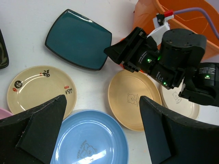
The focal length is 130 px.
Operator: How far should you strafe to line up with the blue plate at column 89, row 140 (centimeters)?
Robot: Left 3.9 cm.
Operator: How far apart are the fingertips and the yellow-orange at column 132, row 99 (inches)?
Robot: 11.8 in.
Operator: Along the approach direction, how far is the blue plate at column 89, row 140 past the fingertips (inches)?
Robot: 0.8 in.
